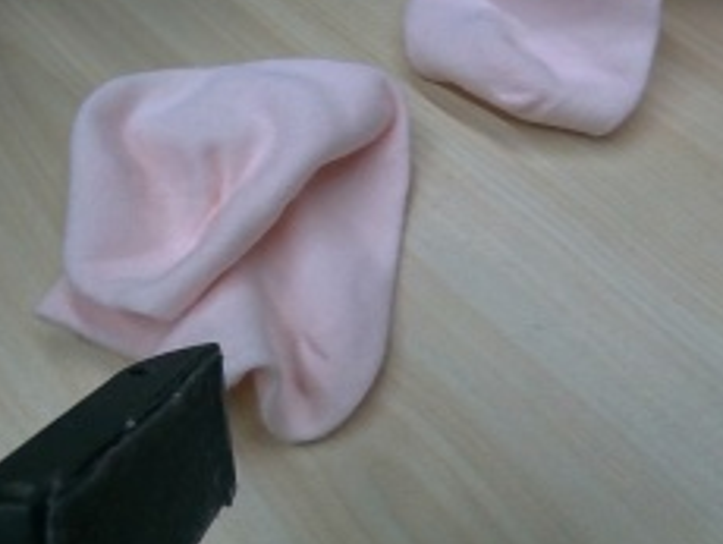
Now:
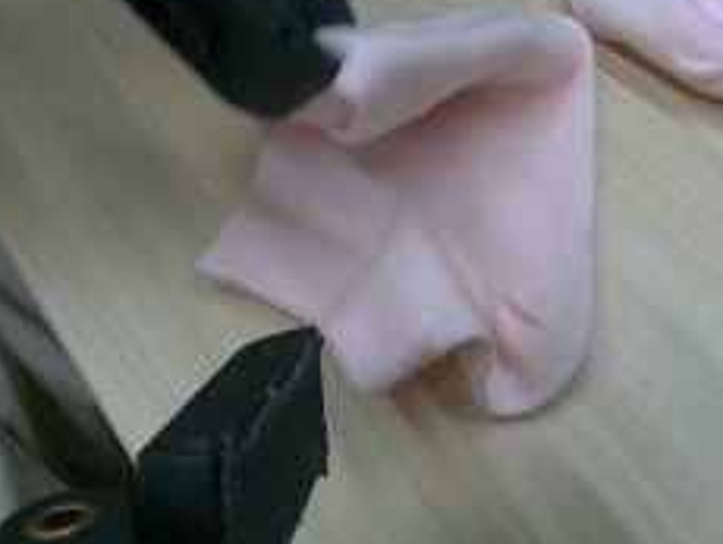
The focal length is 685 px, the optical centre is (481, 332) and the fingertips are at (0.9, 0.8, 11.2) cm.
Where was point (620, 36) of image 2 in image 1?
[449, 76]
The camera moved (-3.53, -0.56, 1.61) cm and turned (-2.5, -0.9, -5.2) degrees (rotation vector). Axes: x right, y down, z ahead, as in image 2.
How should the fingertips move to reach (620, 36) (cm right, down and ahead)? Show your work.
Same point in image 1: (449, 76)
Lens distortion: small
With the camera's turn undone = (449, 76) rotated by (2.5, 0.9, 5.2) degrees = (484, 40)
Disparity in x = 484 - 620 = -136 px
Pixels from centre = 484 - 481 = 3 px
Depth = (focal length * move right - pixels from centre * move ahead) / disparity = (685 * (-3.53) - 3 * 1.61) / (-136) = (-2418.05 - 4.83) / (-136) = -2422.88 / (-136) = 17.8 cm
Right of the camera = (x - centre x) * depth / focal length = (620 - 481) * 17.8 / 685 = 3.6 cm
Down from the camera = (y - centre y) * depth / focal length = (36 - 332) * 17.8 / 685 = -7.7 cm
Offset = (right, down, depth) - fingertips = (3.6, -7.7, 17.8) - (0.9, 0.8, 11.2) = (2.7, -8.5, 6.6) cm
Is that point where the fingertips would close? no
